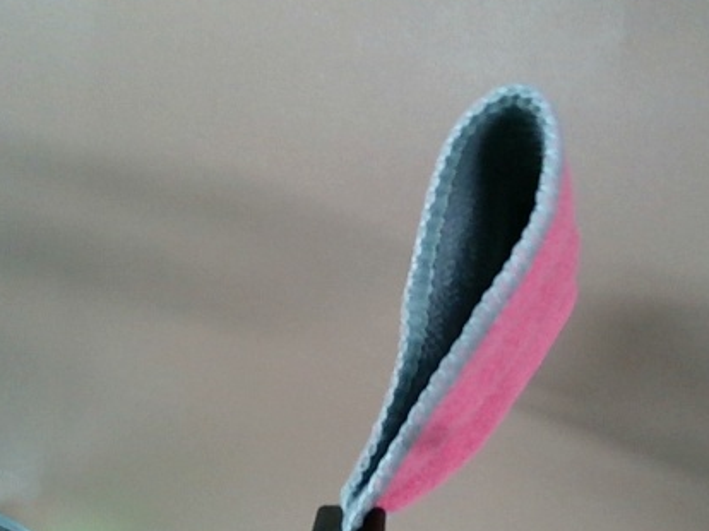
Taking its longest dimension, the towel measures about 4.1 inches.
